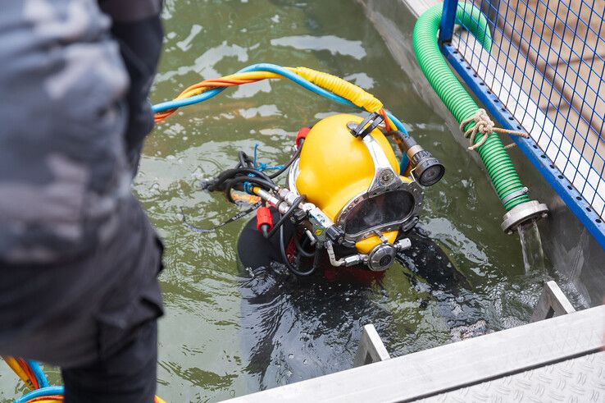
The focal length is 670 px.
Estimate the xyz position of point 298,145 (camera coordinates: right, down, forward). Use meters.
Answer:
(-0.02, -0.25, 3.01)

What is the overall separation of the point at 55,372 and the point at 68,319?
6.42ft

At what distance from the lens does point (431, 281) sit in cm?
299

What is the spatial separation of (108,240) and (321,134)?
1.81 meters

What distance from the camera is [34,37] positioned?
794mm

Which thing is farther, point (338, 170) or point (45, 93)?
point (338, 170)

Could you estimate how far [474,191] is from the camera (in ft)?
12.1

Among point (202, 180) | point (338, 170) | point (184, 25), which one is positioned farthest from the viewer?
point (184, 25)

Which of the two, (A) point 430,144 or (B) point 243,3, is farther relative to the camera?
(B) point 243,3

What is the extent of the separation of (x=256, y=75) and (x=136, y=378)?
178 centimetres

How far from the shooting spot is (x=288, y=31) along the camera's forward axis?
15.6 feet

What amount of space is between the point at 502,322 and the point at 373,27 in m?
2.66

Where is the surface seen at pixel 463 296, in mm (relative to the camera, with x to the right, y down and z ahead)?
(719, 424, 2971)

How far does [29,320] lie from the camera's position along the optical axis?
3.10ft

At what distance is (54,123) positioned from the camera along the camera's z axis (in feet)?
2.68

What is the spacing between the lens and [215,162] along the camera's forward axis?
3754 mm

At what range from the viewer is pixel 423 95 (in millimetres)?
4266

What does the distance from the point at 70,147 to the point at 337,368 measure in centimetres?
207

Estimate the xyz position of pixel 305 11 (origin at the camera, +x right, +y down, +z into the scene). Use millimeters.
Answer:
(21, -1408, 4949)

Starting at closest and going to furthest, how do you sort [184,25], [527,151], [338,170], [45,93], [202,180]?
[45,93], [338,170], [527,151], [202,180], [184,25]

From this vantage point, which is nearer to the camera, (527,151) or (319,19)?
(527,151)

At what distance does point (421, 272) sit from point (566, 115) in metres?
1.23

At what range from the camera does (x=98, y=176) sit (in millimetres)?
890
